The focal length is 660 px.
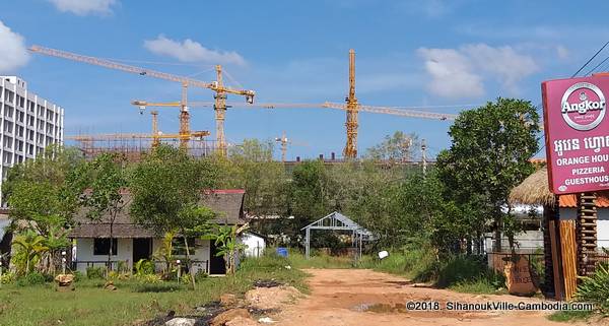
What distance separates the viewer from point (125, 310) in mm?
16594

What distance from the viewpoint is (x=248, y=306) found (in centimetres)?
1773

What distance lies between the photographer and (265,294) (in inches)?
762

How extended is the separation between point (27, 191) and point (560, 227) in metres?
21.7

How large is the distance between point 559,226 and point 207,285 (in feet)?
41.0

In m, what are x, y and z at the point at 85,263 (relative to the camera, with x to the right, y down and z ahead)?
(-10.55, 4.85, 31.81)

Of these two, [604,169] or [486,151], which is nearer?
[604,169]

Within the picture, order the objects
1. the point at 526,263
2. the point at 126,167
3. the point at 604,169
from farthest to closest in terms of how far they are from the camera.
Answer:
the point at 126,167 → the point at 526,263 → the point at 604,169

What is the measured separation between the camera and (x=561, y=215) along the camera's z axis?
23719mm

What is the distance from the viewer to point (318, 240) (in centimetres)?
5197

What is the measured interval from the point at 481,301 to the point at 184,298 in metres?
8.62

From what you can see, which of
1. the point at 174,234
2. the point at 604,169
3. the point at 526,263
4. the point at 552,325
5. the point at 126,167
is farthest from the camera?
the point at 126,167

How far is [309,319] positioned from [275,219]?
40308 mm

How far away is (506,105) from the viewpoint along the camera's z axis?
22.2 m

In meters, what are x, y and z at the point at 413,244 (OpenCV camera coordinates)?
(5.96, 4.44, 36.03)

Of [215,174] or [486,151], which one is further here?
[215,174]

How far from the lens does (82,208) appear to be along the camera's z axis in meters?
32.6

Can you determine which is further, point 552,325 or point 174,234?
point 174,234

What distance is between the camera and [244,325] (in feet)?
45.1

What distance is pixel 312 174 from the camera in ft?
184

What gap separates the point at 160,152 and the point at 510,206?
1516 cm

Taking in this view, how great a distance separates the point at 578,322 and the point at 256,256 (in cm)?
2560

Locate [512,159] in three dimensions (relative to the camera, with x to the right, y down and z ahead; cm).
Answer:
(695, -10, 2208)
